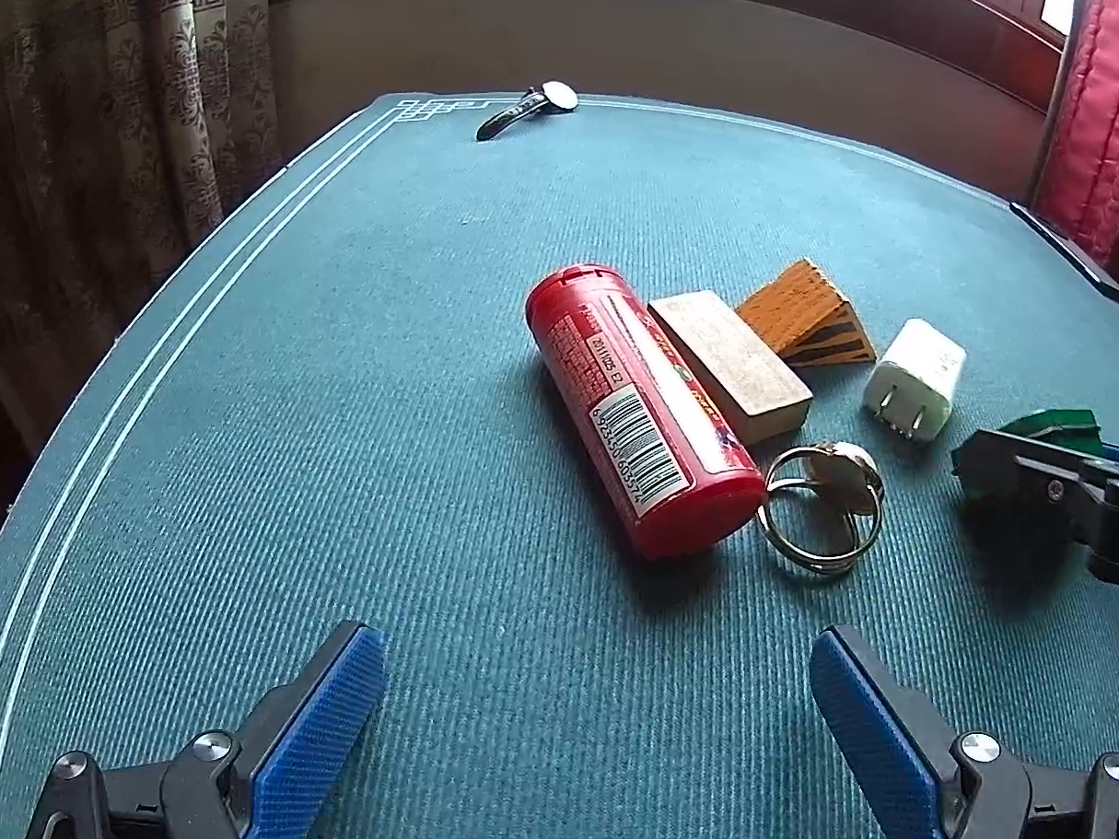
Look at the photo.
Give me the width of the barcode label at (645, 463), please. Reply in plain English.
Best guess: 1.3cm.
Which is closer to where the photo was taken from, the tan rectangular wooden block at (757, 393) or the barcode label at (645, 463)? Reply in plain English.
The barcode label, it seems.
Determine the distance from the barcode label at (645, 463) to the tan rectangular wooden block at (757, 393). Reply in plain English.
They're about 5.3cm apart.
